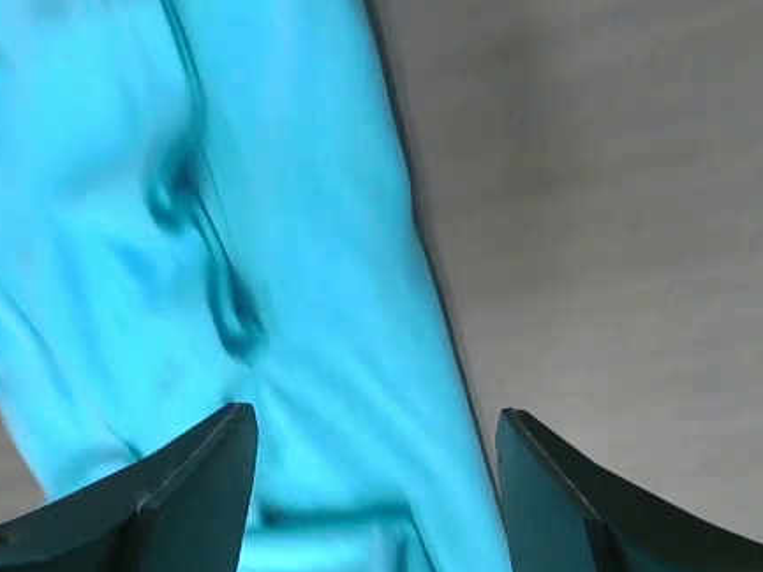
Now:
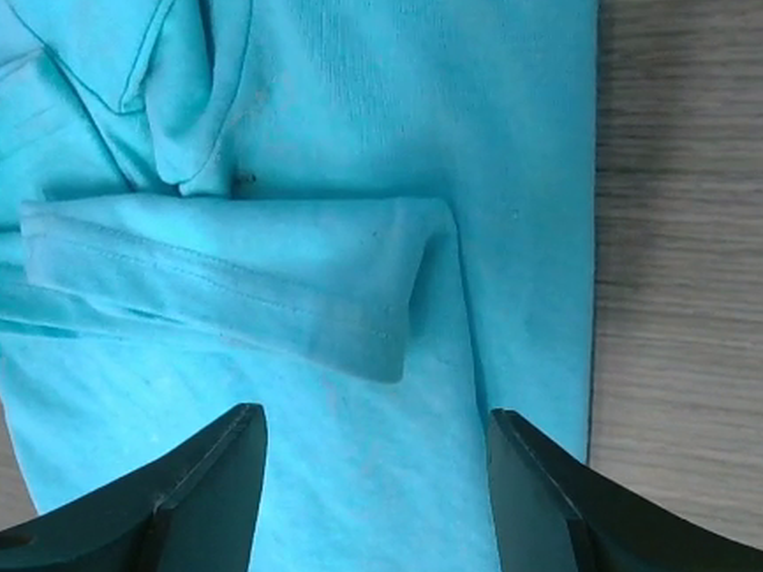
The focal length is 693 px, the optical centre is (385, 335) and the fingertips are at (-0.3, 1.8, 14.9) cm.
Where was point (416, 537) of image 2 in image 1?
out of view
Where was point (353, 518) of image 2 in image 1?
out of view
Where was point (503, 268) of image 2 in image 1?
[452, 552]
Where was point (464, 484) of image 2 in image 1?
out of view
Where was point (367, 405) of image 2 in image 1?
out of view
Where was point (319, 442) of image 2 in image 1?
out of view
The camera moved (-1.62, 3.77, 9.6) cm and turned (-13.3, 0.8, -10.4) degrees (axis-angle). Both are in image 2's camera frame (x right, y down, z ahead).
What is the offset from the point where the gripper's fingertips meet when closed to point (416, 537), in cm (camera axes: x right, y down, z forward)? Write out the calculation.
Match in image 1: out of view, so can't triangulate
Depth by eye ≈ 19.8 cm
Right of the camera = (x − centre x) × depth / focal length = (416 − 385) × 19.8 / 693 = 0.9 cm
Down from the camera = (y − centre y) × depth / focal length = (537 − 335) × 19.8 / 693 = 5.8 cm
From the fingertips = (right, down, depth) − fingertips = (0.9, 5.8, 19.8) − (-0.3, 1.8, 14.9) = (1.2, 4.0, 4.9) cm
Is that point where the fingertips would close? no
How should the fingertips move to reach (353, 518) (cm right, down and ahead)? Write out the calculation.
Match in image 1: out of view, so can't triangulate
Depth by eye ≈ 20.7 cm
Right of the camera = (x − centre x) × depth / focal length = (353 − 385) × 20.7 / 693 = -1.0 cm
Down from the camera = (y − centre y) × depth / focal length = (518 − 335) × 20.7 / 693 = 5.5 cm
From the fingertips = (right, down, depth) − fingertips = (-1.0, 5.5, 20.7) − (-0.3, 1.8, 14.9) = (-0.7, 3.7, 5.8) cm
Is that point where the fingertips would close? no
